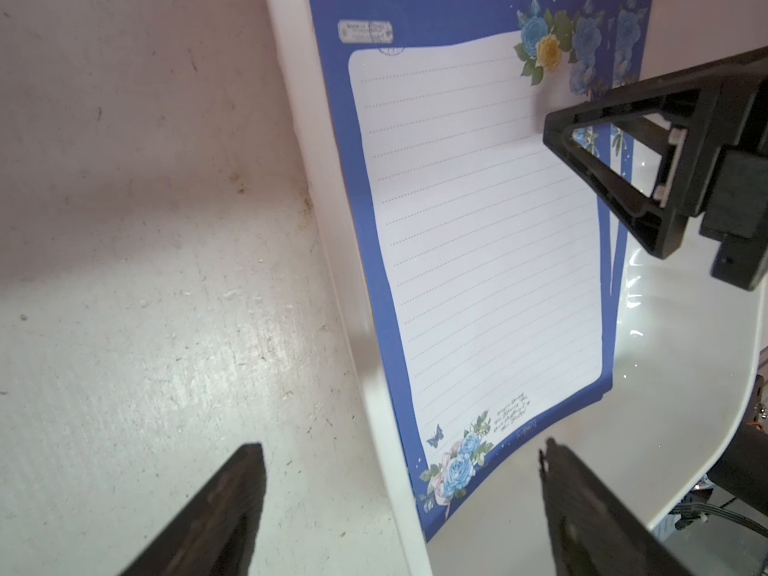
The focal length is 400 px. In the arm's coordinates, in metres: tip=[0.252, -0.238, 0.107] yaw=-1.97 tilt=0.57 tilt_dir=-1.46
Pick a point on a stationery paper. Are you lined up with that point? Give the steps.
Stationery paper: pixel (450, 62)
Spot straight below the gripper: (296, 328)
Gap right in the picture ≈ 0.075 m
Gap up in the picture ≈ 0.109 m
Picture right, in the arm's axes = (cos(yaw), sin(yaw)) = (cos(-1.97), sin(-1.97)) = (-0.389, -0.921)
Picture up, in the arm's axes = (-sin(yaw), cos(yaw)) = (0.921, -0.389)
Move = gap right × picture right + gap up × picture up = 0.075 × (-0.389, -0.921) + 0.109 × (0.921, -0.389) = (0.071, -0.111) m
Target = tip + move = (0.252, -0.238) + (0.071, -0.111) = (0.323, -0.349) m
Distance to move = √(0.071² + (-0.111)²) = 0.132 m
Lined up (within 0.02 m)? 0.132 ≥ 0.02, so no
